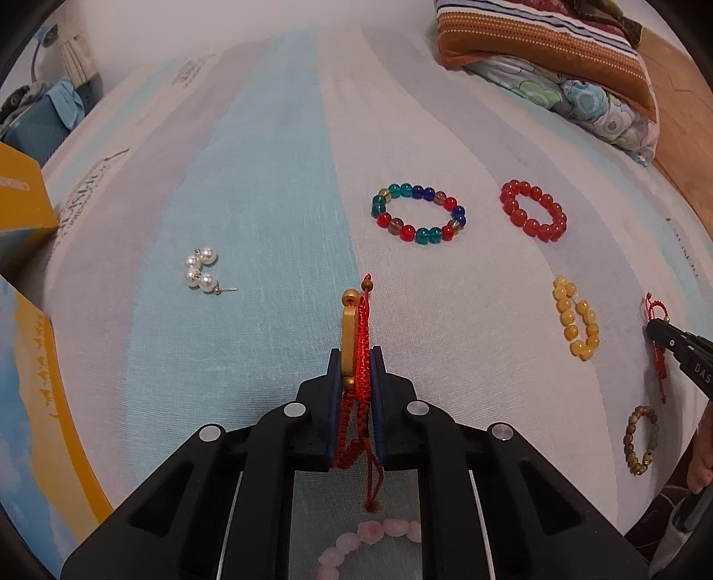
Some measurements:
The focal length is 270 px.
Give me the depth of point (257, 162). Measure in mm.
225 mm.
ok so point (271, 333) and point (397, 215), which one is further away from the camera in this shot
Point (397, 215).
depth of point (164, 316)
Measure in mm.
139 mm.
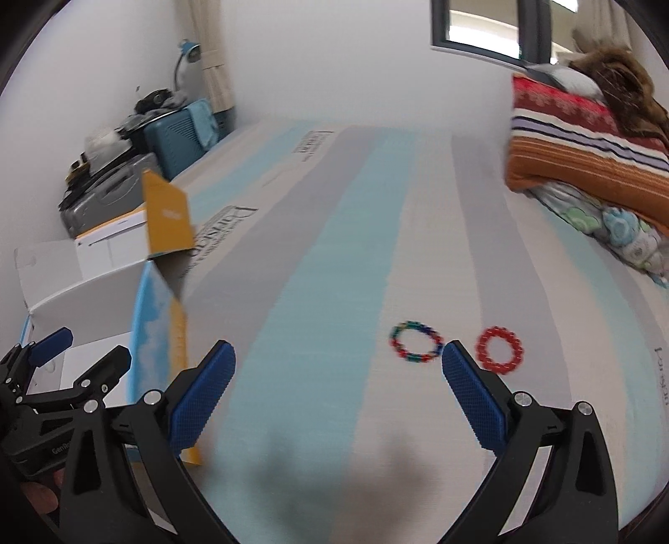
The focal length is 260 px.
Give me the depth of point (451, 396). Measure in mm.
254 mm.
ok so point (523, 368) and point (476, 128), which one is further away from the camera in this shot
Point (476, 128).
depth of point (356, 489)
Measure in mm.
186 mm.
